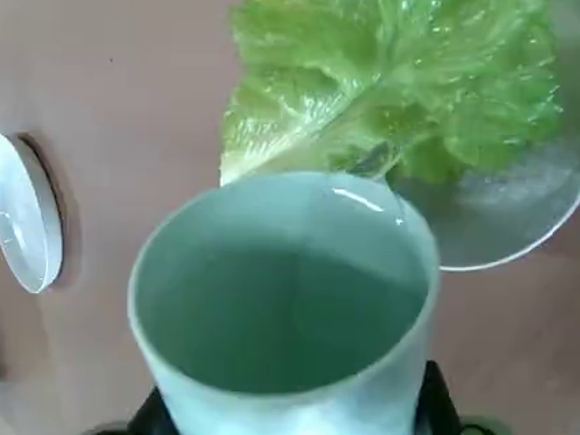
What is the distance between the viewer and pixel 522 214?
168 mm

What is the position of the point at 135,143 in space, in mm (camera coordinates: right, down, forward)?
(-120, -58, 422)

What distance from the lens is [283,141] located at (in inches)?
8.45

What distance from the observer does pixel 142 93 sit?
1.304 ft

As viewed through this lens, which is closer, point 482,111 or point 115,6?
point 482,111

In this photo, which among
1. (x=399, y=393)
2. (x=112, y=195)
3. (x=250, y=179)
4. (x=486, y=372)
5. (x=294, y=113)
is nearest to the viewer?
(x=399, y=393)

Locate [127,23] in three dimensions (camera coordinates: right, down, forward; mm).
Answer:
(-118, -141, 388)

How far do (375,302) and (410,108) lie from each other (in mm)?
75

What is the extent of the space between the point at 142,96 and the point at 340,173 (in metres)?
0.306

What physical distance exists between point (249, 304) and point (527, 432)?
0.530 feet

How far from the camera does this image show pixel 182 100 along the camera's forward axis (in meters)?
0.361

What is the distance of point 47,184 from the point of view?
560 mm

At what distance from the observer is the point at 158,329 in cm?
12.0

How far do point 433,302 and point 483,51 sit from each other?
88 millimetres

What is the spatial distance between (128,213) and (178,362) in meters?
0.349

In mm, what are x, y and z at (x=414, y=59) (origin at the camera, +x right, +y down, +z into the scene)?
(42, -53, 172)

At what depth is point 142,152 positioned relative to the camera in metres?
0.418

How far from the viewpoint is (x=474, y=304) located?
23.7 cm

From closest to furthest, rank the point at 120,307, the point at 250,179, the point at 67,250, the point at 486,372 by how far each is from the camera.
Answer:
the point at 250,179
the point at 486,372
the point at 120,307
the point at 67,250

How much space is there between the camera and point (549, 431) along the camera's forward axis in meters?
0.225

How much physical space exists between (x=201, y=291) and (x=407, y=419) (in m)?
0.059

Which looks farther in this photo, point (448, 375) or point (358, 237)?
point (448, 375)

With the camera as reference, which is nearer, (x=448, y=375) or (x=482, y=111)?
(x=482, y=111)
